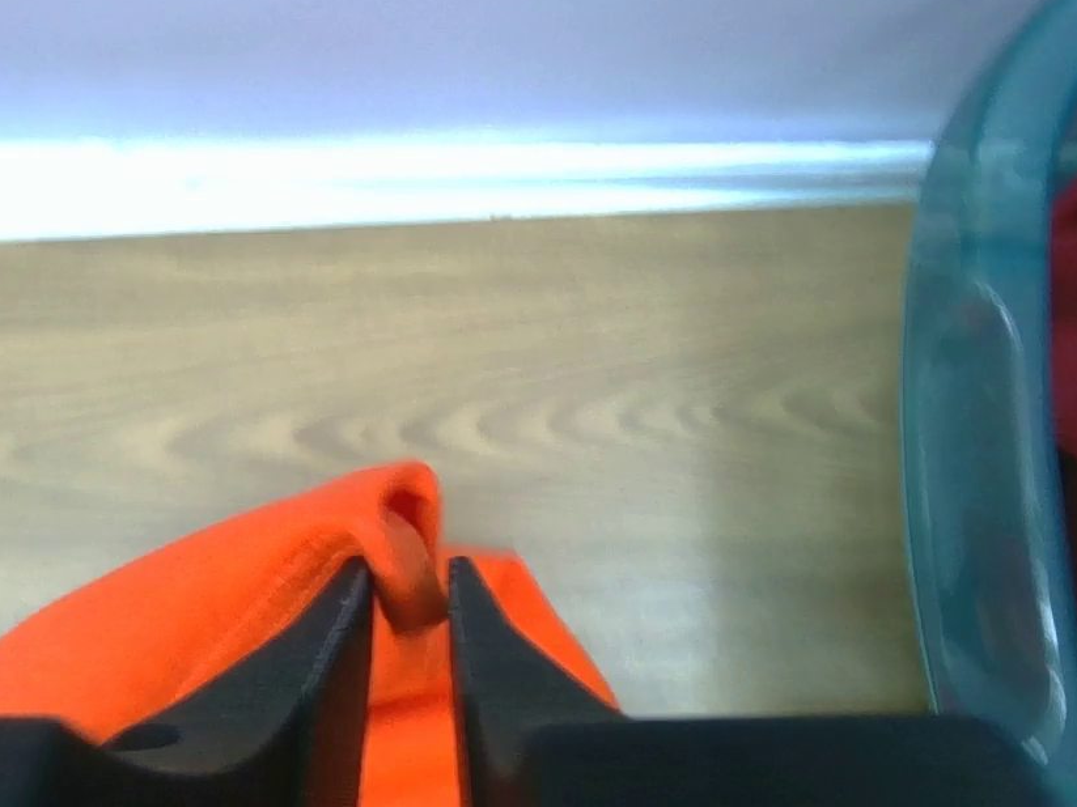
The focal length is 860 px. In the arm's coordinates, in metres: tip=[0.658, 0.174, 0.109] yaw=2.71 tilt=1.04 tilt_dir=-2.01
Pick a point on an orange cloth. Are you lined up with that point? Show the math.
Orange cloth: at (62, 666)
Where the gripper would land if lowered vertically: (422, 596)
Offset right in the picture ≈ -0.093 m
Offset up in the picture ≈ -0.018 m
Picture right, in the arm's axes = (cos(yaw), sin(yaw)) = (cos(2.71), sin(2.71)) = (-0.908, 0.418)
Picture up, in the arm's axes = (-sin(yaw), cos(yaw)) = (-0.418, -0.908)
Move = offset right × picture right + offset up × picture up = -0.093 × (-0.908, 0.418) + (-0.018) × (-0.418, -0.908) = (0.092, -0.023) m
Goal = tip + move = (0.658, 0.174) + (0.092, -0.023) = (0.750, 0.151) m
Distance to move = √(0.092² + (-0.023)²) = 0.095 m
Lined up (within 0.02 m)? 0.095 ≥ 0.02, so no
